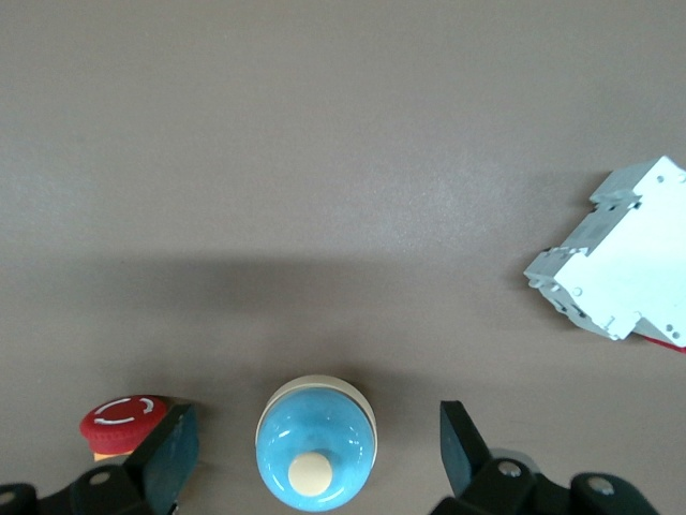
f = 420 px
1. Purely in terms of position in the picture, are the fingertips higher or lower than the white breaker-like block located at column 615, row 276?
Lower.
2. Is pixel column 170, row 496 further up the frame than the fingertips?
No.
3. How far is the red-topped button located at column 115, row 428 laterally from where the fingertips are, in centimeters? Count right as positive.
-9.8
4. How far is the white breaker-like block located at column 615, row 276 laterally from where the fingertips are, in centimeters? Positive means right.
+13.2
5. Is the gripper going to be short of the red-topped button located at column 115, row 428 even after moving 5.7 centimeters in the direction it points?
No.
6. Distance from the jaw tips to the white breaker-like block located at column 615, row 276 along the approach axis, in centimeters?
2.5
